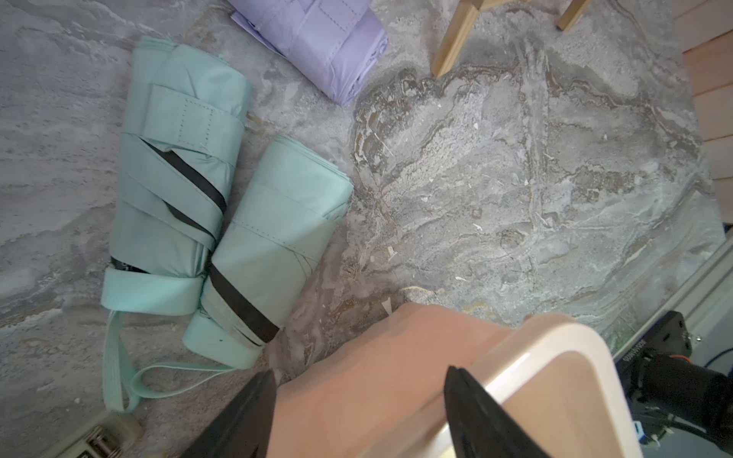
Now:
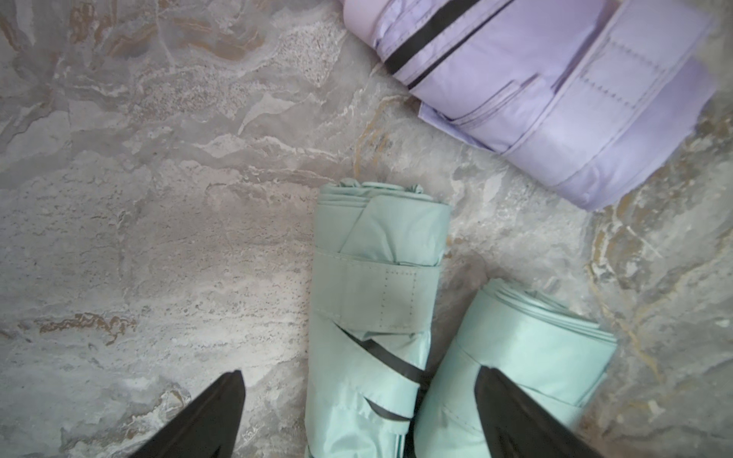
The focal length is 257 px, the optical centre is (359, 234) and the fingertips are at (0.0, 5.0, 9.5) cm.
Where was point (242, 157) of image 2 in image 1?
[66, 12]
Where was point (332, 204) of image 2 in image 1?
[146, 48]
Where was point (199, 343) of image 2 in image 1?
out of view
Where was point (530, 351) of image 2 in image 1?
[294, 174]
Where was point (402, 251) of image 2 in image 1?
[202, 92]
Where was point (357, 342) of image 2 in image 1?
[158, 153]
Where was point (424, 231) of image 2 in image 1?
[224, 86]
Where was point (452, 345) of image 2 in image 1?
[251, 184]
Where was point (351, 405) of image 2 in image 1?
[151, 207]
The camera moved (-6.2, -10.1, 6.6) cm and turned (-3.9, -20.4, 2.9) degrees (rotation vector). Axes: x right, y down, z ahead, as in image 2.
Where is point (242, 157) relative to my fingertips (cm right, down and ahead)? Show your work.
Same point in image 1: (66, 12)
Lens distortion: small, but non-square pixels can throw off triangulation
Estimated depth: about 15.6 cm
Right of the camera: about -7.1 cm
Down from the camera: about -4.4 cm
From the fingertips = (right, down, depth) - fingertips = (-7.1, -4.4, 15.6) - (0.0, 5.0, 9.5) = (-7.1, -9.4, 6.1) cm
Would closing now pinch that exact spot? no
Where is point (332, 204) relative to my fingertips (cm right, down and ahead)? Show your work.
Same point in image 1: (146, 48)
Lens distortion: small, but non-square pixels can throw off triangulation
Estimated depth: about 12.2 cm
Right of the camera = (x - centre x) * depth / focal length = (332 - 359) * 12.2 / 257 = -1.3 cm
Down from the camera = (y - centre y) * depth / focal length = (204 - 234) * 12.2 / 257 = -1.4 cm
From the fingertips = (right, down, depth) - fingertips = (-1.3, -1.4, 12.2) - (0.0, 5.0, 9.5) = (-1.3, -6.4, 2.7) cm
Would closing now pinch that exact spot? no
